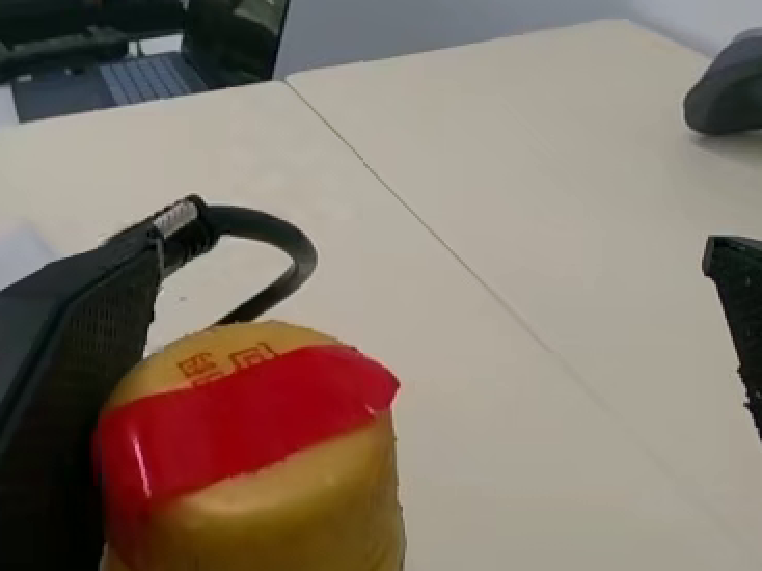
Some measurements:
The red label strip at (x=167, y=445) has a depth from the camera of 7.2 cm.
